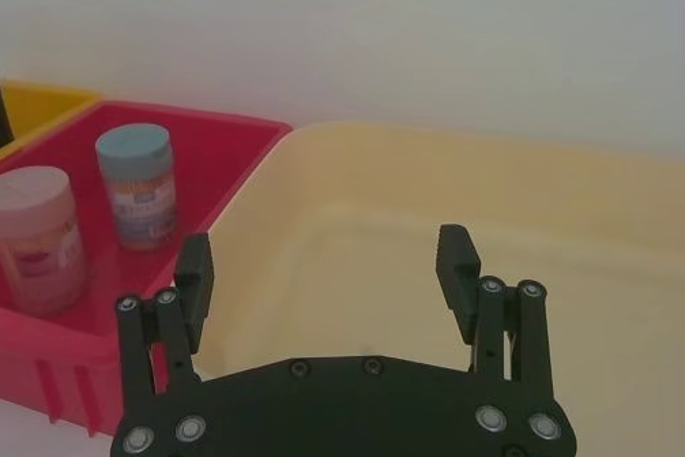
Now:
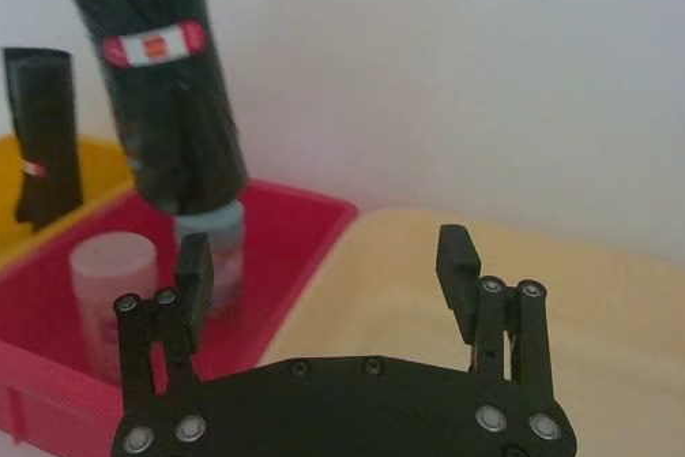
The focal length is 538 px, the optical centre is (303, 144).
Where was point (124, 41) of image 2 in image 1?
moved
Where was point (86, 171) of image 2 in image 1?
[13, 115]
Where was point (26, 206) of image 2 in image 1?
out of view
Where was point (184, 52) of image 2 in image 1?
moved
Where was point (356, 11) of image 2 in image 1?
out of view
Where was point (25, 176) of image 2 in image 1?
out of view
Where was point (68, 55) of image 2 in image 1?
out of view
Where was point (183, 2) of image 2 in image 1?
moved
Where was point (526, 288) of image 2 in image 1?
on the gripper
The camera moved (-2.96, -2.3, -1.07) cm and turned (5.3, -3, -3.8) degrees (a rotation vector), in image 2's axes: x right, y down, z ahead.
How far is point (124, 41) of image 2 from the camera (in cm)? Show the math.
Match in image 1: it moved, so can't triangulate
Estimated depth ≈ 18.7 cm
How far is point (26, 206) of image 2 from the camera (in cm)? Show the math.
Match in image 1: out of view, so can't triangulate
Estimated depth ≈ 44.5 cm
